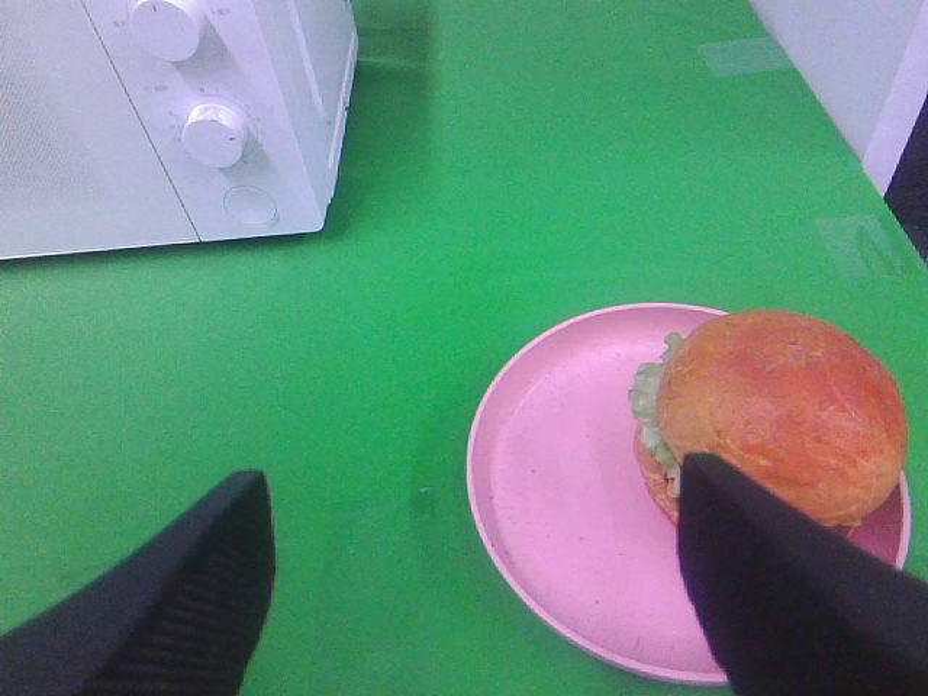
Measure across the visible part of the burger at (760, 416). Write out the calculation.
Actual size ≈ 11.6 cm
Edges: (633, 410), (907, 424)
Size in pixels = sqrt((907 - 633)^2 + (424 - 410)^2) = 274 px
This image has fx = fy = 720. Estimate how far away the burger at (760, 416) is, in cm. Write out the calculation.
Depth = focal length * actual size / size in pixels = 720 * 11.6 / 274 = 30.5 cm
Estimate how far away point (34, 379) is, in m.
0.472
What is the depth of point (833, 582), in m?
0.085
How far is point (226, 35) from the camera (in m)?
0.410
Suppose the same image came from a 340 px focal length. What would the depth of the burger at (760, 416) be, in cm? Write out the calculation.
Depth = focal length * actual size / size in pixels = 340 * 11.6 / 274 = 14.4 cm
